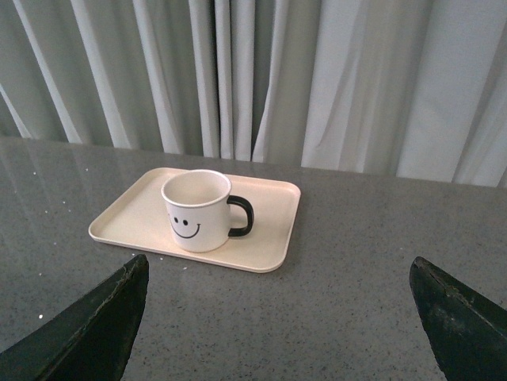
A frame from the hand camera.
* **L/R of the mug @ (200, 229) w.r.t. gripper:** left
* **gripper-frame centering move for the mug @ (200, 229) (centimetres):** left 7.9, down 17.9
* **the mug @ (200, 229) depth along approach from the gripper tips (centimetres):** 26.0
